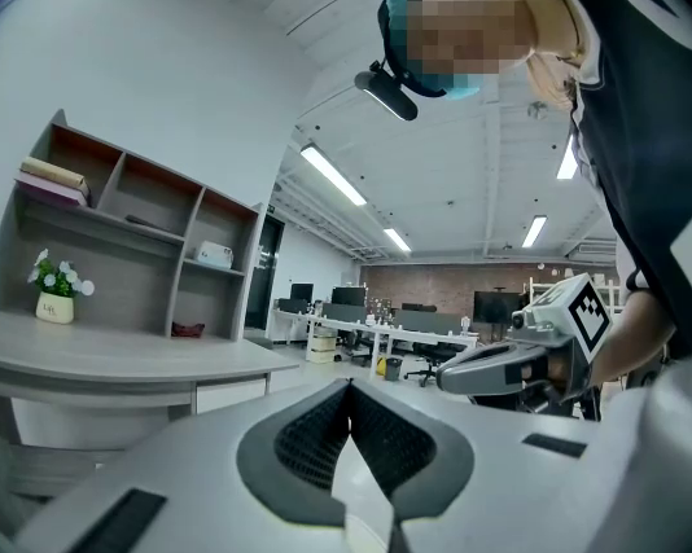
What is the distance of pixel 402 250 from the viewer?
5265mm

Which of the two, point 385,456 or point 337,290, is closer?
point 385,456

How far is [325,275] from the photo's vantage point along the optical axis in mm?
5374

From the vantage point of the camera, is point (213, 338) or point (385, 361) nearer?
point (213, 338)

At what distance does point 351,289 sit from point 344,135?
2.22m

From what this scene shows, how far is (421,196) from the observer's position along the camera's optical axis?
10.218 ft

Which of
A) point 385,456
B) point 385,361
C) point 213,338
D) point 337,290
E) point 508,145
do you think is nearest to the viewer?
point 385,456

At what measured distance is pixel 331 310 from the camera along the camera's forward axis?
321.5 cm

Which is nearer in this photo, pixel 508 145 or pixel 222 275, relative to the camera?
pixel 222 275

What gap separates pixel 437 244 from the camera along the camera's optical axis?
15.610 feet

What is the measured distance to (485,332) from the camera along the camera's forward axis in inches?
160.93

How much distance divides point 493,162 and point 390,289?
4.14 metres

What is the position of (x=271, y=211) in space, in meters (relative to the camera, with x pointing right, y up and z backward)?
(-1.415, 1.244, -3.530)

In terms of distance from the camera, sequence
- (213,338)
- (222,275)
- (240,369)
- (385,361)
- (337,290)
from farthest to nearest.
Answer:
1. (337,290)
2. (385,361)
3. (222,275)
4. (213,338)
5. (240,369)

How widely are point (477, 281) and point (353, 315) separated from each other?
3.64 m

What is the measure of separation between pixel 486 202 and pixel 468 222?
71.6 cm

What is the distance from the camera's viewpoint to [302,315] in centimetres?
357.3

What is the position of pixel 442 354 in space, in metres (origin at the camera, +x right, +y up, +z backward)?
(1.417, -1.135, -2.579)

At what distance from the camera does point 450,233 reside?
13.670ft

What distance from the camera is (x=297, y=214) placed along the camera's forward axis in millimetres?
4307

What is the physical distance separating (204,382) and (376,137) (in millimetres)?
2746

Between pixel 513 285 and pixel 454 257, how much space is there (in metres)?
1.71

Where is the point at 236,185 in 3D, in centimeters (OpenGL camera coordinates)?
(-53.3, 44.8, -84.6)
